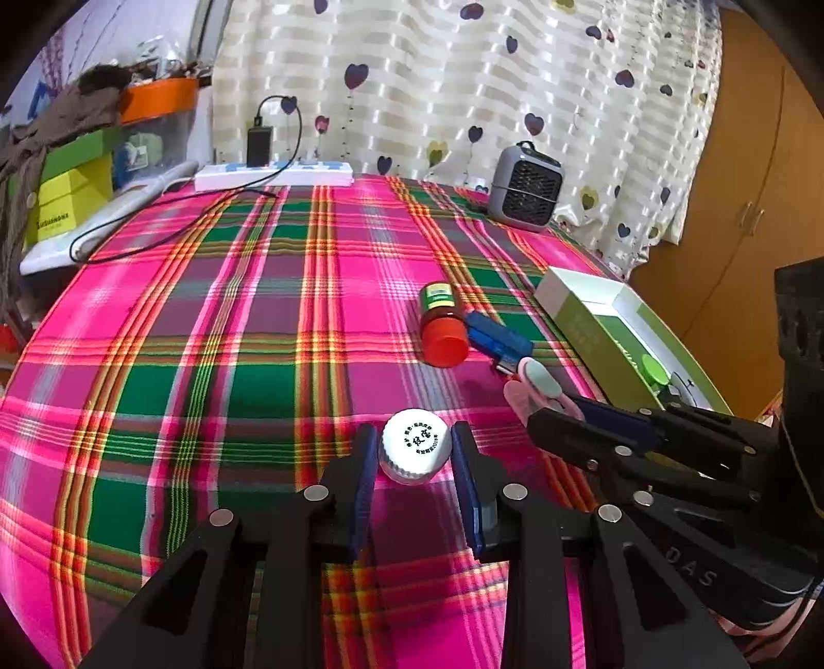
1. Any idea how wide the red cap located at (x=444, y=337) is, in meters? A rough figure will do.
About 0.03 m across.
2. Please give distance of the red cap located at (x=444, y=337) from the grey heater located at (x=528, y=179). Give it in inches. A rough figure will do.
The distance is about 15 in.
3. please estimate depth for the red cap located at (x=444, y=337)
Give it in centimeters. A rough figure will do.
The depth is 18 cm.
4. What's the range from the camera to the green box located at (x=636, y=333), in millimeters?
About 309 mm from the camera.
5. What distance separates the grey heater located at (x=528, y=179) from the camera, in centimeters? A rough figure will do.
41 cm, roughly.
